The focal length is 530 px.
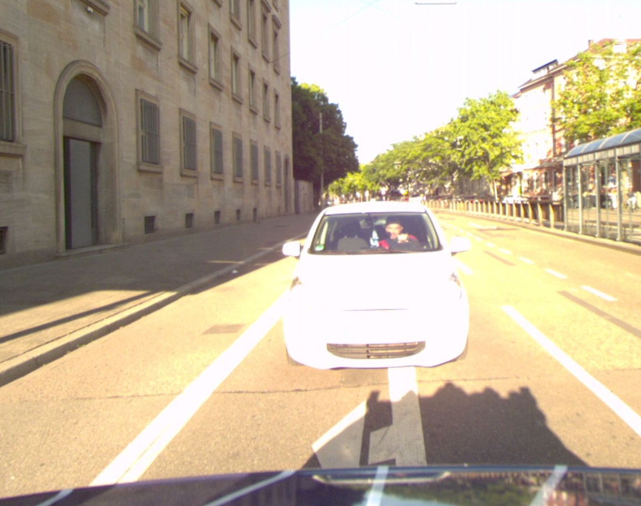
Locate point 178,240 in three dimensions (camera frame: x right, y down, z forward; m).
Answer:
(-4.76, -0.51, 19.02)

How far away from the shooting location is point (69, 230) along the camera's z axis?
13612 millimetres

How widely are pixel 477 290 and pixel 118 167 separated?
10757 millimetres

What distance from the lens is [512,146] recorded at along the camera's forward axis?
5998 cm

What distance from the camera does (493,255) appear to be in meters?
13.5

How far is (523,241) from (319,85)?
49.2 meters

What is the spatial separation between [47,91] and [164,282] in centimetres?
534

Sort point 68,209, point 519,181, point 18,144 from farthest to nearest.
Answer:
point 519,181 → point 68,209 → point 18,144

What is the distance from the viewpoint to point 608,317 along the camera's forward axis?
6388 mm

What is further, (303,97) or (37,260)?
(303,97)

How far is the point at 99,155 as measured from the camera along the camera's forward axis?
48.7 ft

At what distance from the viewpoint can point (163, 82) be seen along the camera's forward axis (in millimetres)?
17892

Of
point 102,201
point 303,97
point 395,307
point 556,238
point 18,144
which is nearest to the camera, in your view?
point 395,307

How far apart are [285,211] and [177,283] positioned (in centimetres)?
2796

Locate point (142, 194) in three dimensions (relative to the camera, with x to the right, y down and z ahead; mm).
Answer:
(-5280, -1835, 16721)

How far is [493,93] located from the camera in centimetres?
6364

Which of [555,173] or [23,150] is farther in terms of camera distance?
[555,173]

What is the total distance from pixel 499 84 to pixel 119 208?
5981 centimetres

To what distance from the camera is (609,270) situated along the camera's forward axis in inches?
396

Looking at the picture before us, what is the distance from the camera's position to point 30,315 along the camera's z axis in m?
8.01

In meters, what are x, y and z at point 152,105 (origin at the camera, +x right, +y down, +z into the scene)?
(-5.20, -4.75, 17.13)

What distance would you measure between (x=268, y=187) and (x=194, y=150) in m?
12.8
